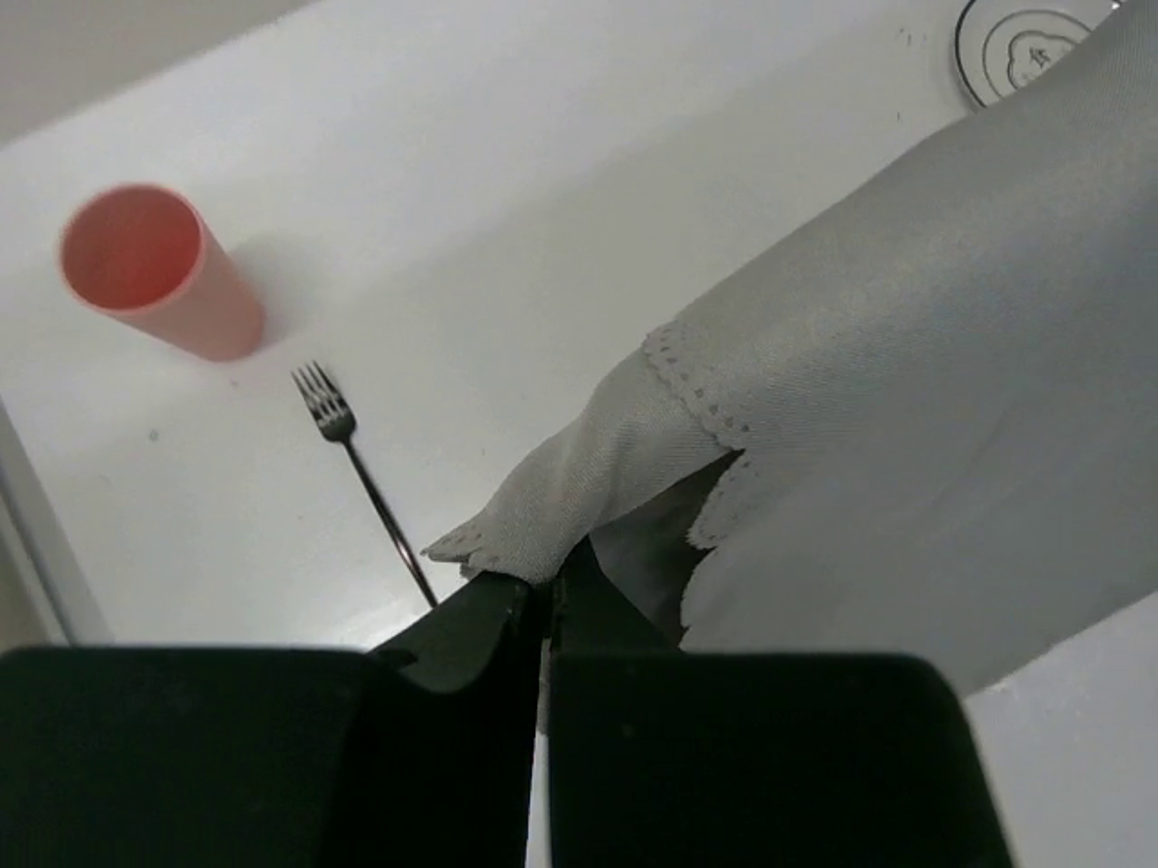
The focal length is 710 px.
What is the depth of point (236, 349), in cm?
52.3
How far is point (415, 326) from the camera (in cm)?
55.1
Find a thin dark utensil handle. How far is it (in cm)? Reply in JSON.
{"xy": [364, 474], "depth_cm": 52.2}
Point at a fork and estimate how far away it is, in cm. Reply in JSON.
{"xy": [335, 420], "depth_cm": 52.7}
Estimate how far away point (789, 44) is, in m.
0.622
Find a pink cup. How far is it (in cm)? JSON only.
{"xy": [142, 261], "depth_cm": 47.0}
